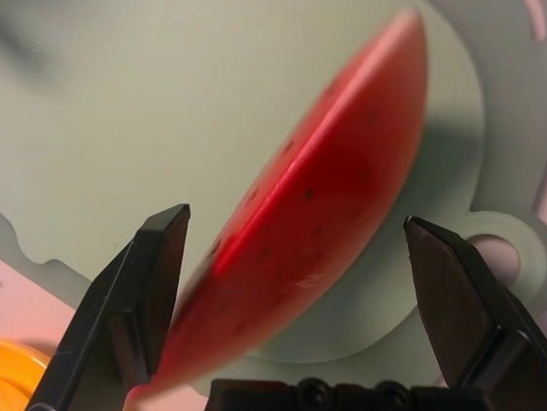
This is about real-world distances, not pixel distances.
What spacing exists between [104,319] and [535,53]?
0.503 feet

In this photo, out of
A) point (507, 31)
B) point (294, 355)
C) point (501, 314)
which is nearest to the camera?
point (501, 314)

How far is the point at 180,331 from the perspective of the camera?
0.371ft

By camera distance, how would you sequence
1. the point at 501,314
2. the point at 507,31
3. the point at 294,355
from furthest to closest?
the point at 294,355 > the point at 507,31 > the point at 501,314

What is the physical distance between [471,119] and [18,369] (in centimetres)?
26.7

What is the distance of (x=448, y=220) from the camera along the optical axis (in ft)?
0.470

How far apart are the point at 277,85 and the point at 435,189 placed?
0.078 m

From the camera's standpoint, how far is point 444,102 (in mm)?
141

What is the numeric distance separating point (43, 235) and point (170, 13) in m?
0.152

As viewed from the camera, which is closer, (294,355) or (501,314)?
(501,314)

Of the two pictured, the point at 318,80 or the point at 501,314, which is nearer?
the point at 501,314

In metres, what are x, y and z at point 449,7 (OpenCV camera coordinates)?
(0.064, -0.072, 0.138)

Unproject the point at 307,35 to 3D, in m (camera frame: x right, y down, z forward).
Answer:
(0.014, -0.071, 0.159)

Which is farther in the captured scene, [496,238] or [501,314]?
[496,238]

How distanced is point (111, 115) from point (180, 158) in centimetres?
5.1

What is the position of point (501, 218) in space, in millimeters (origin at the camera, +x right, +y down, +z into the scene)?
(80, 4, 135)

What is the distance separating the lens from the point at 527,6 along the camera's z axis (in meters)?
0.131

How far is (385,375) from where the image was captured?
0.161 metres

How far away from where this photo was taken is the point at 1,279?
0.784 ft

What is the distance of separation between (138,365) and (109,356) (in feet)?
0.037

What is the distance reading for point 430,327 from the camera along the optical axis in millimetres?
107

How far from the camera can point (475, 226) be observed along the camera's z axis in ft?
0.456

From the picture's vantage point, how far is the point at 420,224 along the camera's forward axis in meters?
0.117
